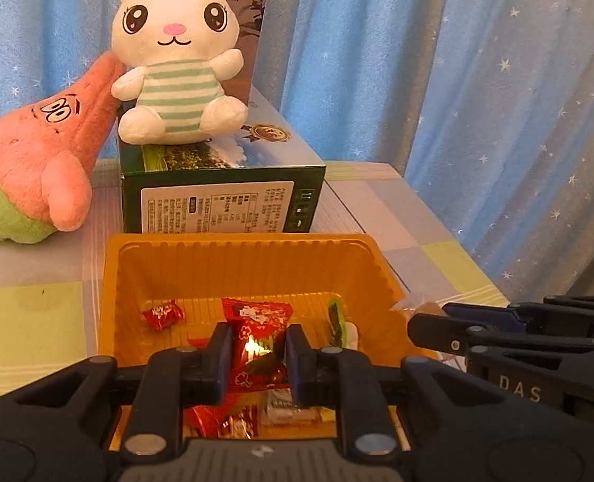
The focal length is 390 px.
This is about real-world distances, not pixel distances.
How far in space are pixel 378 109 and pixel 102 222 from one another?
0.511m

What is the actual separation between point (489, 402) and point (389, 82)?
664 millimetres

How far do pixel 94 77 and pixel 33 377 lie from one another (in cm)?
32.6

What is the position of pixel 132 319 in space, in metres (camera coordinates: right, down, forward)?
(-0.140, 0.068, 0.312)

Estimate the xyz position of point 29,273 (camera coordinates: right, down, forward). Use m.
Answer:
(-0.281, 0.035, 0.344)

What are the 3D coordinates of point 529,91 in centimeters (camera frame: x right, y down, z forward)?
(47.0, -29.2, 64.4)

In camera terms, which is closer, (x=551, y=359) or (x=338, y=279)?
(x=551, y=359)

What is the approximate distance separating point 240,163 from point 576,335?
0.303 meters

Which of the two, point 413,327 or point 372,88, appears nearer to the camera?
point 413,327

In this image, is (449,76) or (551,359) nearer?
(551,359)

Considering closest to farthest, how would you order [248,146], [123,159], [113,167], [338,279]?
[123,159] < [248,146] < [338,279] < [113,167]

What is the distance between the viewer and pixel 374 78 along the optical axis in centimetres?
65.7

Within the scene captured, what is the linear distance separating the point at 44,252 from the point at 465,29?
754mm

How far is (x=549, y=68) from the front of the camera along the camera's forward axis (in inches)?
24.77

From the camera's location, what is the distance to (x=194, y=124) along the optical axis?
331mm

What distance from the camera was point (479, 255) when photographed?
1046 millimetres

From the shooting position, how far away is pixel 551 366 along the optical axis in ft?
0.398

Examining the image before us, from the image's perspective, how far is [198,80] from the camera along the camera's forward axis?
317 millimetres

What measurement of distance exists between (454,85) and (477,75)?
6.0 cm

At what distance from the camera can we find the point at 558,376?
0.352ft

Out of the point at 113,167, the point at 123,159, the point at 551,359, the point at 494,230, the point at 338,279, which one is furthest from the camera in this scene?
the point at 494,230

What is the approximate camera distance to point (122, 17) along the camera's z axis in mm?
286

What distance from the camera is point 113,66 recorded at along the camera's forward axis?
37.6 centimetres
